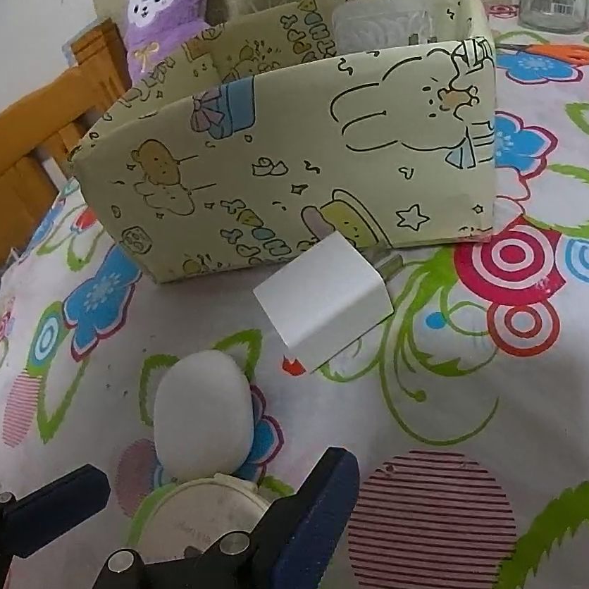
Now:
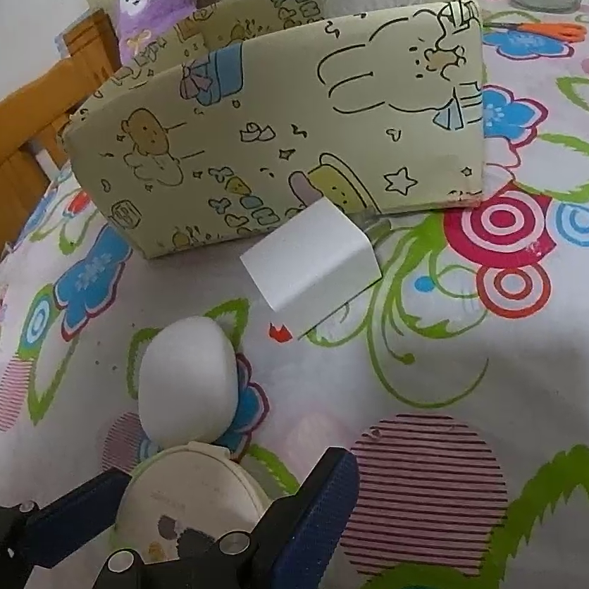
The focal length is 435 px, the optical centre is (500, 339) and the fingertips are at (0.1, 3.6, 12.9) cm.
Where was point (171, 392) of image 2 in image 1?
[187, 422]
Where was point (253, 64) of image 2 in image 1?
[266, 100]
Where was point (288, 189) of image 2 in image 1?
[300, 222]
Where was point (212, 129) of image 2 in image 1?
[224, 163]
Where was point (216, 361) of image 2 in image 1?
[231, 394]
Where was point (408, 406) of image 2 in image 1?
[421, 442]
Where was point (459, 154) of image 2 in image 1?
[470, 192]
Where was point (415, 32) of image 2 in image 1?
[428, 72]
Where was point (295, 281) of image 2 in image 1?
[309, 318]
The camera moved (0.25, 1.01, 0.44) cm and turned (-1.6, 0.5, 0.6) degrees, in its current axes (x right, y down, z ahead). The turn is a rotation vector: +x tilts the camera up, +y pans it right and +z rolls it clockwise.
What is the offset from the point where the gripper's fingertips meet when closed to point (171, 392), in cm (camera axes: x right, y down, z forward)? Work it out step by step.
Same point in image 1: (187, 422)
Lens distortion: too large to triangulate
Estimated depth ≈ 12.6 cm
Right of the camera ≈ -12.1 cm
Down from the camera ≈ 1.9 cm
Offset = (right, down, depth) - fingertips = (-12.1, 1.9, 12.6) - (0.1, 3.6, 12.9) = (-12.2, -1.7, -0.3) cm
Would the fingertips close on that exact spot? no
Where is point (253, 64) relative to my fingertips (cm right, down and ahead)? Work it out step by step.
Same point in image 1: (266, 100)
Lens distortion: too large to triangulate
Estimated depth ≈ 10.9 cm
Right of the camera ≈ -8.4 cm
Down from the camera ≈ -9.4 cm
Offset = (right, down, depth) - fingertips = (-8.4, -9.4, 10.9) - (0.1, 3.6, 12.9) = (-8.5, -13.0, -2.0) cm
Would the fingertips close on that exact spot? no
